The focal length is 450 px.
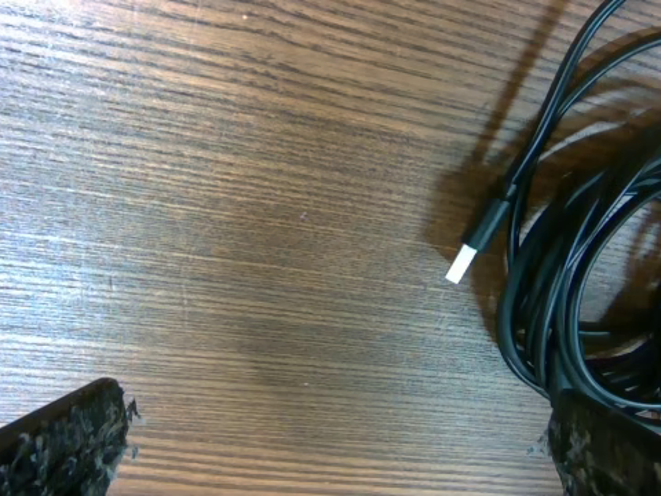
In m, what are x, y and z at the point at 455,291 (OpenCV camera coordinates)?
(0.041, 0.014, 0.146)

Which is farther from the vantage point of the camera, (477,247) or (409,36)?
(477,247)

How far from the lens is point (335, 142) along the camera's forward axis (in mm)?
121

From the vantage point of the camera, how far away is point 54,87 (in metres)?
0.109

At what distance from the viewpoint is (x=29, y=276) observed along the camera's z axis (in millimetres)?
129

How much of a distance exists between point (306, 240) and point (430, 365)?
0.066 m

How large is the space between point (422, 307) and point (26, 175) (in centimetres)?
12.0

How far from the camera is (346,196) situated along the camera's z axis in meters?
0.128

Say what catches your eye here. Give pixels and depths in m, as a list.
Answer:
- loose plug [478, 244]: 0.134 m

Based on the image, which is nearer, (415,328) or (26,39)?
(26,39)

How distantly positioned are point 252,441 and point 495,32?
0.154 meters

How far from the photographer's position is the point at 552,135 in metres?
0.126

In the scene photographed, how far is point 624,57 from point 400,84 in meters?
0.062

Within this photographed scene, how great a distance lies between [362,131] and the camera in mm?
121

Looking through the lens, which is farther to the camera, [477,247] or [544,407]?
[544,407]

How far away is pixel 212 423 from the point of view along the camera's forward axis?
160mm

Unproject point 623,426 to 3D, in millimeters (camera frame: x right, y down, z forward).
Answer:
(49, 30, 72)

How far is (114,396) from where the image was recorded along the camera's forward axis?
0.305ft
